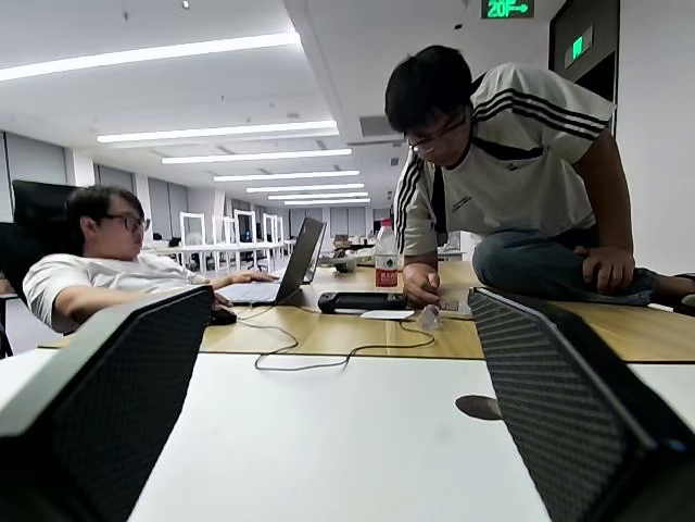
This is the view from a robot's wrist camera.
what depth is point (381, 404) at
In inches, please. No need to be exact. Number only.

13

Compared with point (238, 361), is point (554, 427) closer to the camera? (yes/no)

yes

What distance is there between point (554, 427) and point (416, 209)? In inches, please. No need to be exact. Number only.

39

